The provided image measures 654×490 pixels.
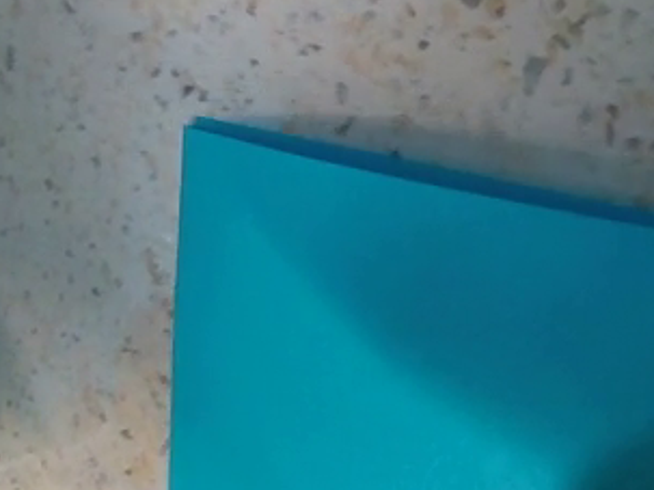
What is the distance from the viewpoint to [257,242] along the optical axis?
0.416ft

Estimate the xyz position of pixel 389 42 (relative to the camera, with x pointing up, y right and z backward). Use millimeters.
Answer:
(26, 8, -112)

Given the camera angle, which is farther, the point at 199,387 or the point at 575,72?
the point at 199,387

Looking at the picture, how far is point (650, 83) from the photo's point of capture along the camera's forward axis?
0.295 feet

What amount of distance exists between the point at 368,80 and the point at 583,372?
0.156ft

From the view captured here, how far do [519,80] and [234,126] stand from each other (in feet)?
0.163

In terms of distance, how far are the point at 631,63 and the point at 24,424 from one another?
167 mm

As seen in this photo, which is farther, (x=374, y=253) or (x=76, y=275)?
(x=76, y=275)

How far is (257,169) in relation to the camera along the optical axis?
0.125m

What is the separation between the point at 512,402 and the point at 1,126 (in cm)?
13.9

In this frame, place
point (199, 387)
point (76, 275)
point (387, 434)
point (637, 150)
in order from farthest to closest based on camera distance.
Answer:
point (76, 275) → point (199, 387) → point (387, 434) → point (637, 150)

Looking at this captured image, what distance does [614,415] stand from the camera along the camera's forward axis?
9.1 centimetres

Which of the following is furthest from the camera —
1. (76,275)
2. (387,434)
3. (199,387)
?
(76,275)

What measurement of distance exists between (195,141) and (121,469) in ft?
0.256

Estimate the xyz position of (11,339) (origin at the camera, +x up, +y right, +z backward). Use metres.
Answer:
(-0.023, -0.077, -0.201)

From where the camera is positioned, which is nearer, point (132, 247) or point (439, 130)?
point (439, 130)

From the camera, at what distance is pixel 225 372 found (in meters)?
0.136

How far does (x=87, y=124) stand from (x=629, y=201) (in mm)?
108

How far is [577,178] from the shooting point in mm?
97

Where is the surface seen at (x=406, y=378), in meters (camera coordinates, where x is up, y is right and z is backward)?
(-0.017, 0.010, -0.110)

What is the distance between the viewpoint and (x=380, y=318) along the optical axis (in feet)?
0.367

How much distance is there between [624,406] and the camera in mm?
91

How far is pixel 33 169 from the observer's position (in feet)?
0.592
